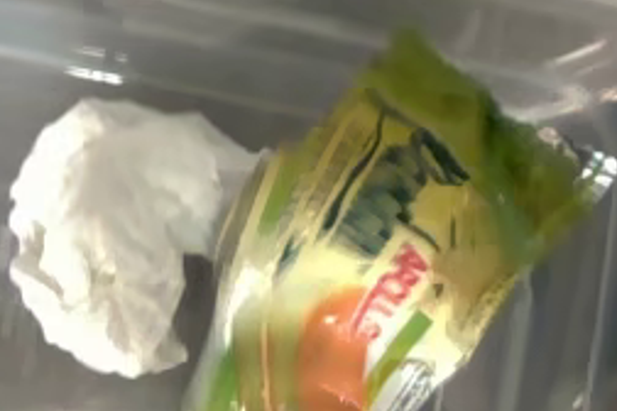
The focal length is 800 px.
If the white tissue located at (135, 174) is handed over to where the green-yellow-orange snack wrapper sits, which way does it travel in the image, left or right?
right
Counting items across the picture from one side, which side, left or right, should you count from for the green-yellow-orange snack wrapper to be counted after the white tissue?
left
